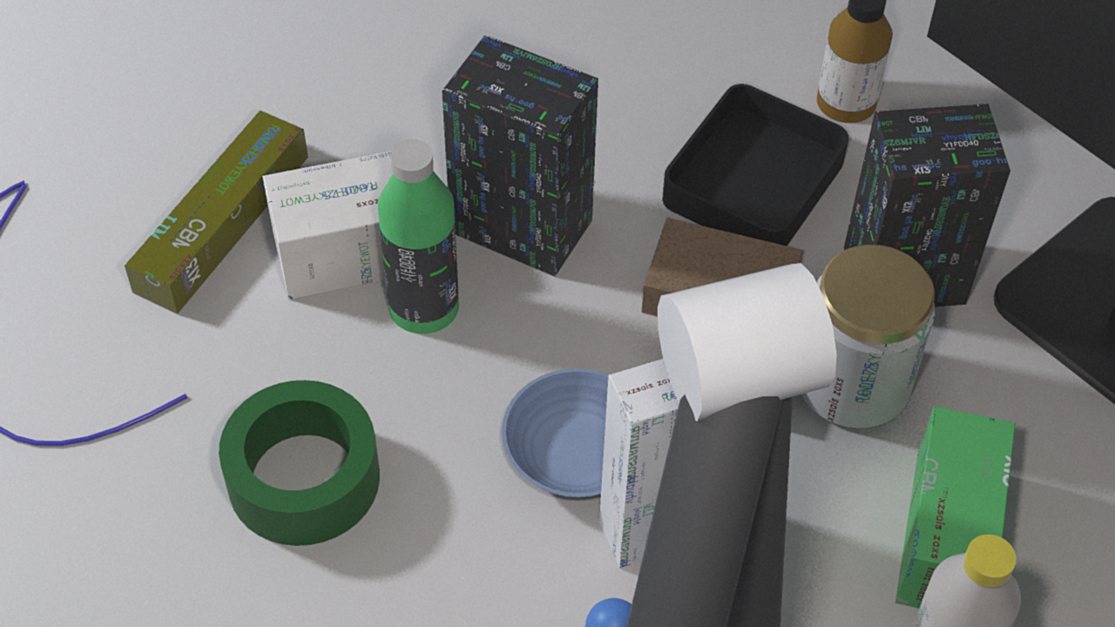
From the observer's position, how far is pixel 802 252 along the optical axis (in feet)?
4.74

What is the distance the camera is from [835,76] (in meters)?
1.49

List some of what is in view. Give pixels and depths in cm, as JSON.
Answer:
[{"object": "bottle", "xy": [854, 62], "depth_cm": 146.9}]

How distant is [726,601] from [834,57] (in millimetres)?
705

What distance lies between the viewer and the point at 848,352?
1.27 metres

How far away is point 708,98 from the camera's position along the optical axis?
1.54 metres

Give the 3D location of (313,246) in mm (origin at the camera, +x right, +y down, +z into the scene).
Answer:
(-187, -51, 1366)

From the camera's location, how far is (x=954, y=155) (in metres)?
1.29

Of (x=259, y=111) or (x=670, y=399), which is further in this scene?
(x=259, y=111)

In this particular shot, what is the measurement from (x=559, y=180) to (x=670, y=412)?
276 mm

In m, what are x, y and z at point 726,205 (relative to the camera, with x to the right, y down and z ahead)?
(0.140, -0.089, 1.468)

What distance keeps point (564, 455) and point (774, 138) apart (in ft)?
1.20

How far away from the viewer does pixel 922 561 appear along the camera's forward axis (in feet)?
3.95

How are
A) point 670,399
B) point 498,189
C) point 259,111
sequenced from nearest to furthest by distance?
point 670,399 < point 498,189 < point 259,111

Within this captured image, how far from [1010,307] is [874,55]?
0.779ft

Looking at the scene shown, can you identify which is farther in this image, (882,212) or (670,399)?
(882,212)

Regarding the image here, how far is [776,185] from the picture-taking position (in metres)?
1.48

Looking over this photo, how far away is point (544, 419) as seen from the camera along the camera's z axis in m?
1.34
